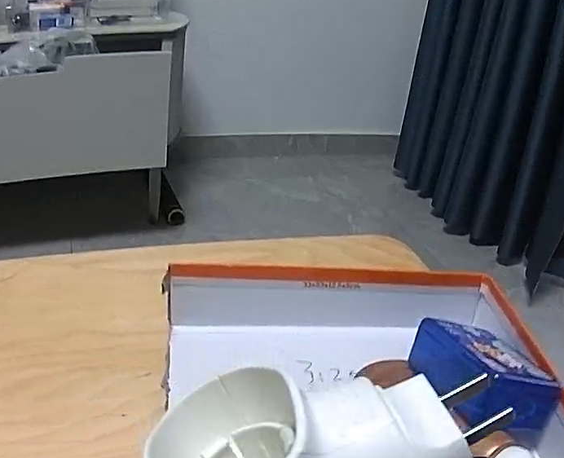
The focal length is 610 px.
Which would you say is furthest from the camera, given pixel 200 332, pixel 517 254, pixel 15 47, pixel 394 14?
pixel 394 14

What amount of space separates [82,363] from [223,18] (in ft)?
3.671

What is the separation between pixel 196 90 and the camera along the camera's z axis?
136.3 cm

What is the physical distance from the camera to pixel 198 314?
34.0 centimetres

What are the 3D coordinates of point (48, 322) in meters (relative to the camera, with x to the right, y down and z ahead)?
(-0.140, 0.051, 0.342)

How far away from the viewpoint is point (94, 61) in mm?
871

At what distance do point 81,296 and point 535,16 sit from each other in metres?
0.961

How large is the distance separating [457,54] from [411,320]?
1003 mm

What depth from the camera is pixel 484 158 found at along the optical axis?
1157 mm

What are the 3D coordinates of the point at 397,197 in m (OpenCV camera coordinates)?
(0.260, -0.075, 1.370)

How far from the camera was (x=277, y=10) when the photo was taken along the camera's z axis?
4.315 ft

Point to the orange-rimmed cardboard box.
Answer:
(323, 284)

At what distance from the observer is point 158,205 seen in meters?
1.121

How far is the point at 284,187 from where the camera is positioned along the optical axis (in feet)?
4.377

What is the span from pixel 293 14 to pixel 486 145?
52.5 centimetres

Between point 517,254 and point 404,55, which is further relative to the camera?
point 404,55

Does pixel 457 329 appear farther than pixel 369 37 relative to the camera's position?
No

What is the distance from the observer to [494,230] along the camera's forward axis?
1177 millimetres
